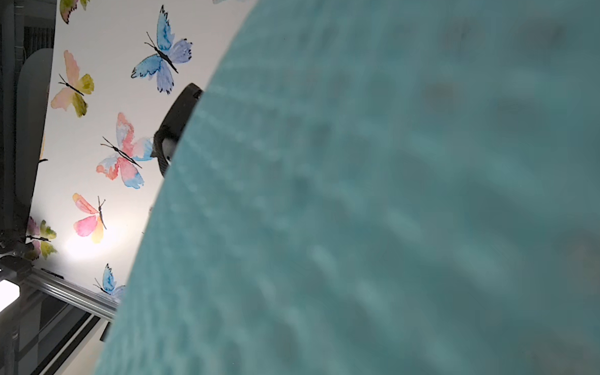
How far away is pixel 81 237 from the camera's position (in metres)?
0.76

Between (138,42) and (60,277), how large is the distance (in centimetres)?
59.2

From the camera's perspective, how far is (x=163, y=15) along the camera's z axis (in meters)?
0.63

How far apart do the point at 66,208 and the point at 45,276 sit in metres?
0.19

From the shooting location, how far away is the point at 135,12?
63.1cm

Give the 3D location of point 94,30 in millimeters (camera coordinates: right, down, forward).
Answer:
(-406, -288, 645)

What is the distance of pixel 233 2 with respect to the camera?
0.62 metres

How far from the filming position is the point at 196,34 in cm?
63.5

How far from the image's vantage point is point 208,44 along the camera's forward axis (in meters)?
0.64

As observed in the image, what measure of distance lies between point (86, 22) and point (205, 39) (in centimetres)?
24.9

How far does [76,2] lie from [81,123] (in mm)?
218

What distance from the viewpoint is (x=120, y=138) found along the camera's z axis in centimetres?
69.9

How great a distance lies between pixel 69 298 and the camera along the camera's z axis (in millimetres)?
769

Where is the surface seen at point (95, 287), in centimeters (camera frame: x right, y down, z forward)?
(-53.1, 24.1, 79.7)

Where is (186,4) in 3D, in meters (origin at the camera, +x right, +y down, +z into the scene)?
(-0.209, -0.306, 0.622)

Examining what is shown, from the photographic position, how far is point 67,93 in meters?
0.68
